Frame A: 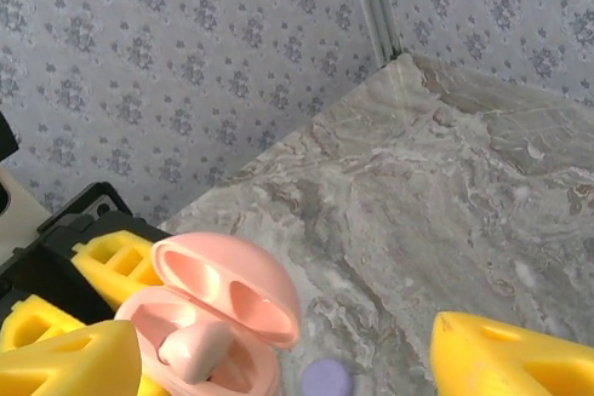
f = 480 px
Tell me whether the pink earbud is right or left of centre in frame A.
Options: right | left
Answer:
left
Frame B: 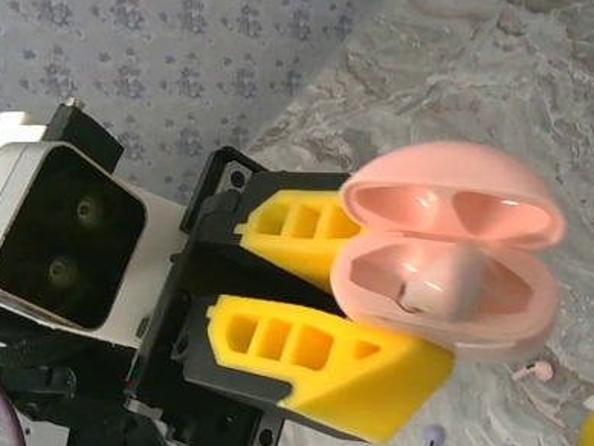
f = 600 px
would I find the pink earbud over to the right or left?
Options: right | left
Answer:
right
